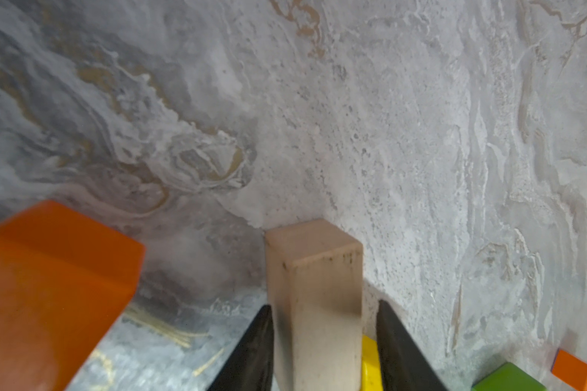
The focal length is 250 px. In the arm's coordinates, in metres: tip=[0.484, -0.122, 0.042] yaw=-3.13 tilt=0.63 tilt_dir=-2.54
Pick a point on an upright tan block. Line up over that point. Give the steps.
Upright tan block: at (315, 271)
Going straight down, the gripper lands at: (325, 312)
Error right in the picture ≈ -0.008 m
Error up in the picture ≈ 0.020 m
Picture right, in the arm's axes = (cos(yaw), sin(yaw)) = (cos(-3.13), sin(-3.13)) = (-1.000, -0.012)
Picture up, in the arm's axes = (-sin(yaw), cos(yaw)) = (0.012, -1.000)
Move = error right × picture right + error up × picture up = -0.008 × (-1.000, -0.012) + 0.020 × (0.012, -1.000) = (0.008, -0.020) m
Goal = tip + move = (0.484, -0.122) + (0.008, -0.020) = (0.492, -0.142) m
Distance to move = √(0.008² + (-0.020)²) = 0.022 m
Lined up before the move (within 0.02 m)? 0.022 ≥ 0.02, so no
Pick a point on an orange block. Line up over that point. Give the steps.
Orange block: at (47, 283)
Going straight down, the gripper lands at: (325, 312)
Error right in the picture ≈ -0.071 m
Error up in the picture ≈ 0.033 m
Picture right, in the arm's axes = (cos(yaw), sin(yaw)) = (cos(-3.13), sin(-3.13)) = (-1.000, -0.012)
Picture up, in the arm's axes = (-sin(yaw), cos(yaw)) = (0.012, -1.000)
Move = error right × picture right + error up × picture up = -0.071 × (-1.000, -0.012) + 0.033 × (0.012, -1.000) = (0.071, -0.032) m
Goal = tip + move = (0.484, -0.122) + (0.071, -0.032) = (0.555, -0.154) m
Distance to move = √(0.071² + (-0.032)²) = 0.078 m
Lined up before the move (within 0.02 m)? 0.078 ≥ 0.02, so no
